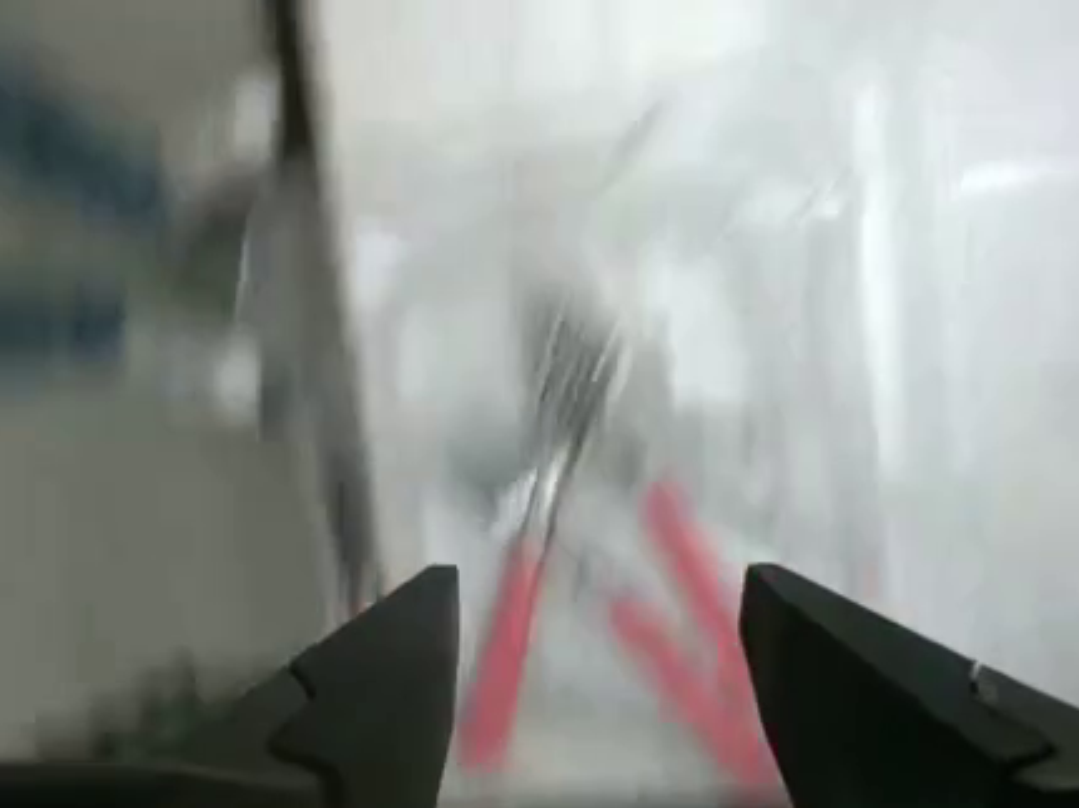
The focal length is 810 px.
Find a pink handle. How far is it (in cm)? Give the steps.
Location: (498, 678)
Edges: (477, 768), (526, 545)
Size in the image = sqrt((526 - 477)^2 + (768 - 545)^2) = 228 px
True size: about 10.3 cm
Distance = focal length * true size / size in the image = 810 * 10.3 / 228 = 36.6 cm
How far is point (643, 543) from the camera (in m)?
0.33
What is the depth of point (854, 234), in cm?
30.8
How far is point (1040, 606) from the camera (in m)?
0.31
